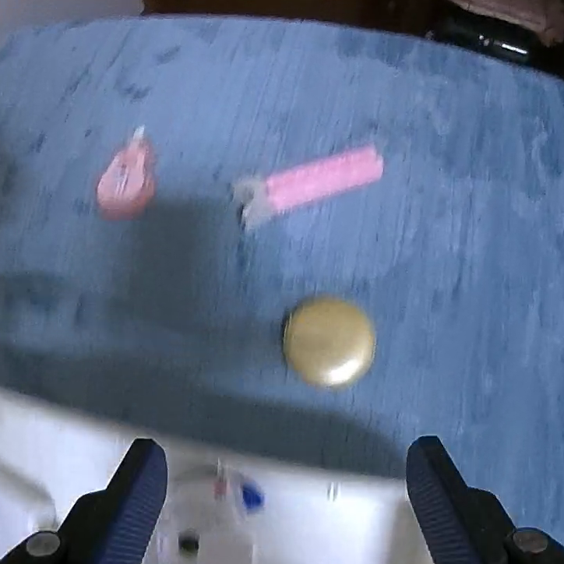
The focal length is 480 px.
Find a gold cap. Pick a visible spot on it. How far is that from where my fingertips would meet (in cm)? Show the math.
Where the fingertips would meet: at (294, 453), depth ~ 12.9 cm
Gold cap: at (330, 339), depth ~ 27.5 cm
Forward = object depth - fingertip depth = 27.5 - 12.9 = 14.6 cm
Right of the fingertips ~ 2.2 cm
Down from the fingertips ~ -2.6 cm
Straight-line distance = sqrt(forward**2 + right**2 + down**2) = sqrt(14.6**2 + 2.2**2 + (-2.6)**2) = 15.0 cm
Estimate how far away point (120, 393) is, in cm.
28.8
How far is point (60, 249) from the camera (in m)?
0.327
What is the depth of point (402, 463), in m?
0.265
